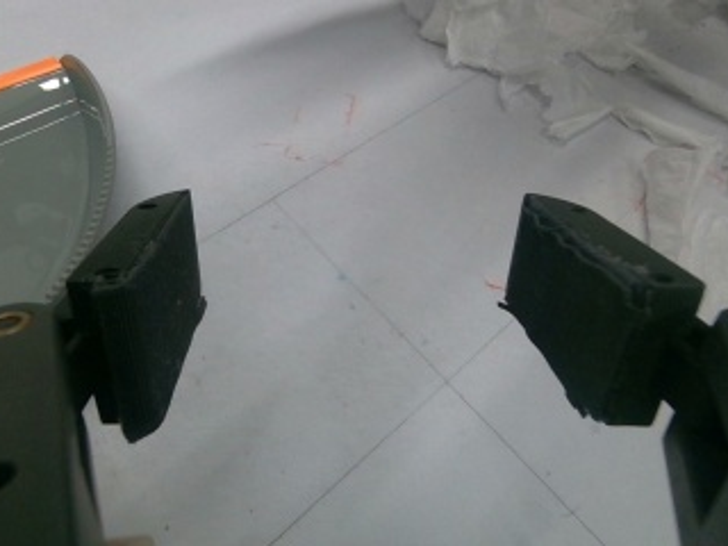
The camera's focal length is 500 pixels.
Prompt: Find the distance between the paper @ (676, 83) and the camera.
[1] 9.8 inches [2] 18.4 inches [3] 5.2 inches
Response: [1] 9.8 inches

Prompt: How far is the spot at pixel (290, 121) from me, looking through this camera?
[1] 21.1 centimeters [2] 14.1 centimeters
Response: [1] 21.1 centimeters

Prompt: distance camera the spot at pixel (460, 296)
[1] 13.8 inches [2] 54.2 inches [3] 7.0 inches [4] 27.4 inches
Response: [3] 7.0 inches

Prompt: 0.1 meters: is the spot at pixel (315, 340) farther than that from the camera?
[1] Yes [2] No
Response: [1] Yes

